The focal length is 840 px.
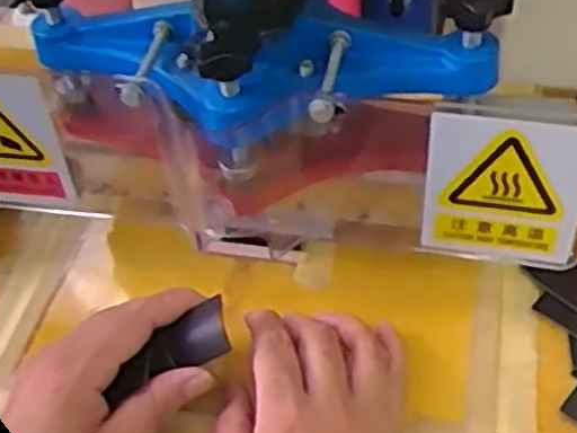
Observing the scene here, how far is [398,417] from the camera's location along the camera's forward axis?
44.9cm

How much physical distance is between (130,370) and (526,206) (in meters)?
0.228

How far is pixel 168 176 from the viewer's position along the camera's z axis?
537 mm

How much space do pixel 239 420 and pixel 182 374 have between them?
39mm

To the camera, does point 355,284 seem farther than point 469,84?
Yes

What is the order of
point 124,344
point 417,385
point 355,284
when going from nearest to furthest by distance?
point 124,344, point 417,385, point 355,284

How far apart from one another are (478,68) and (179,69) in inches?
6.35

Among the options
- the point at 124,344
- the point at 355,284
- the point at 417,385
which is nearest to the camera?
the point at 124,344

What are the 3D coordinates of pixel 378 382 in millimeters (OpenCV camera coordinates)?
(48, 89, 452)

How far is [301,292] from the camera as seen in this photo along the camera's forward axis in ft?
1.743

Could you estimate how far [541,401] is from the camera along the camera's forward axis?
47.4cm

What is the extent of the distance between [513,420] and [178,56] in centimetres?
27.2

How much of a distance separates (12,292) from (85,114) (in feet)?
0.423

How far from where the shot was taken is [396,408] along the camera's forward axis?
1.474 ft

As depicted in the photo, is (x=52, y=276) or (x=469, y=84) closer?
(x=469, y=84)

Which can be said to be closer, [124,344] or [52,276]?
[124,344]

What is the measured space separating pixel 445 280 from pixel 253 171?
5.84 inches

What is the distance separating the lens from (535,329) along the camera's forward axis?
0.506 m

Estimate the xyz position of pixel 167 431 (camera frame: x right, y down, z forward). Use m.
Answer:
(-0.068, 0.120, 0.471)

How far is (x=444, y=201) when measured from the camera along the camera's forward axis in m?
0.444

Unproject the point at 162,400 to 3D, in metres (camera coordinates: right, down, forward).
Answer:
(-0.066, 0.096, 0.441)

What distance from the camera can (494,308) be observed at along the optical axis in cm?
51.5

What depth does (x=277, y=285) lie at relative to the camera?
0.534 m
